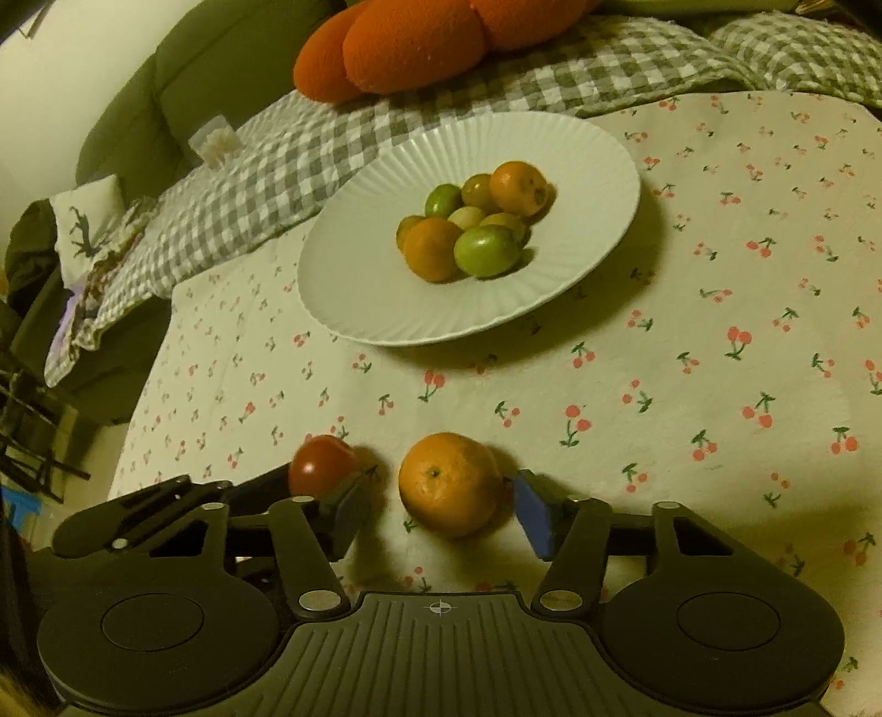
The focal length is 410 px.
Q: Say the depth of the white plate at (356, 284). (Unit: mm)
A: Approximately 238 mm.
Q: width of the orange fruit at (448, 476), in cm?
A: Approximately 4.1 cm.
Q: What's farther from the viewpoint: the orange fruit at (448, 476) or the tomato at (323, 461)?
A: The tomato.
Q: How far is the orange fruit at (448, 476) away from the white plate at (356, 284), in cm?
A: Approximately 14.0 cm.
